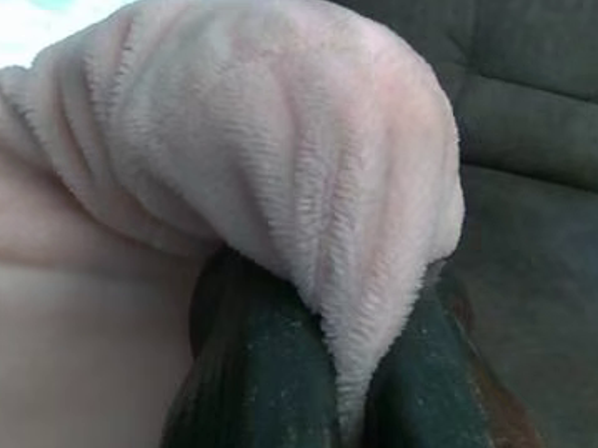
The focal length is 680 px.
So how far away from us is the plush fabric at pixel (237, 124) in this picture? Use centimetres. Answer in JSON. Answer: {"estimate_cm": 7.0}
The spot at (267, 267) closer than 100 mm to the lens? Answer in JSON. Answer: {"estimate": true}
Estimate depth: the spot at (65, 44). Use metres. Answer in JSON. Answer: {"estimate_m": 0.105}
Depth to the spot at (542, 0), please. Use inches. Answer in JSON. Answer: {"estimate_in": 35.4}
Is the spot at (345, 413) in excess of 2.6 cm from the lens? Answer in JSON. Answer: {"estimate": true}
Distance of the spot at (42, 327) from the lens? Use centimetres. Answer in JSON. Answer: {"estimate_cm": 10.4}
